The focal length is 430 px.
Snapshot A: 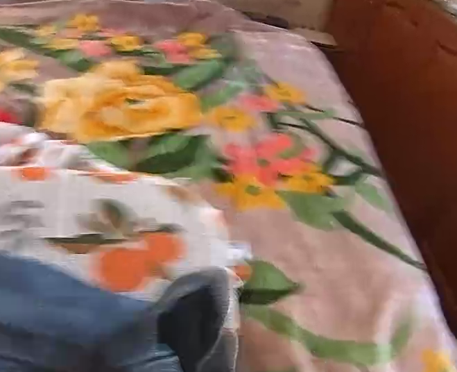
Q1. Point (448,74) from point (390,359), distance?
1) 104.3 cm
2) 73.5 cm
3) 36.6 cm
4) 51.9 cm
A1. 1

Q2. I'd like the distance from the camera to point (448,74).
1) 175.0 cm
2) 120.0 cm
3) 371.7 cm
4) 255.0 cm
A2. 2

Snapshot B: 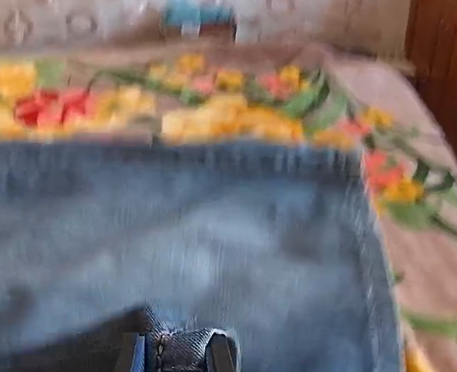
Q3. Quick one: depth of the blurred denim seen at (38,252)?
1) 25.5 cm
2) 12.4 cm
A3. 1

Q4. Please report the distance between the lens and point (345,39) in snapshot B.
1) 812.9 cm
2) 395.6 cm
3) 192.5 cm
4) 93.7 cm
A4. 3

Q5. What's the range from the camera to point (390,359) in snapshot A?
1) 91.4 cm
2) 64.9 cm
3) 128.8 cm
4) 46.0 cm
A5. 4

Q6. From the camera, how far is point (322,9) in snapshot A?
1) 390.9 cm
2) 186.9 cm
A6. 2

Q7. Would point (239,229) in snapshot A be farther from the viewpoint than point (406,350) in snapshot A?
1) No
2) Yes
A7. 2

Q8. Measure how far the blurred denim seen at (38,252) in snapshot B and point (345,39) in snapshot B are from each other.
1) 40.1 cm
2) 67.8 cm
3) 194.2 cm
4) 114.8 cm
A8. 3

